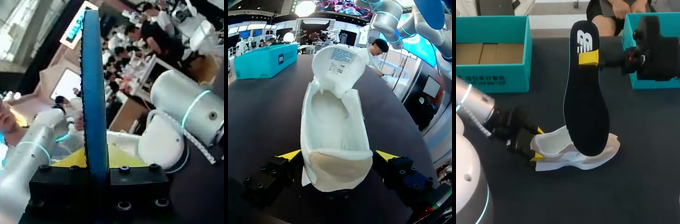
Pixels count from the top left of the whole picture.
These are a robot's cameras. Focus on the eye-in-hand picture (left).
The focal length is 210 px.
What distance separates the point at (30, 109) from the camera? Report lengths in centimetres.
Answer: ~647.8 centimetres
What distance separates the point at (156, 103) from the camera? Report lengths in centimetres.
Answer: ~45.7 centimetres
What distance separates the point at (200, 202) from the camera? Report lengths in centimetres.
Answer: ~60.3 centimetres
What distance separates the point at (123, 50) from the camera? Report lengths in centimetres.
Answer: ~384.1 centimetres
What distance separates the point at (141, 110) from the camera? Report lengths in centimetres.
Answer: ~273.9 centimetres
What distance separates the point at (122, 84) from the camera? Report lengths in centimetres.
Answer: ~316.5 centimetres
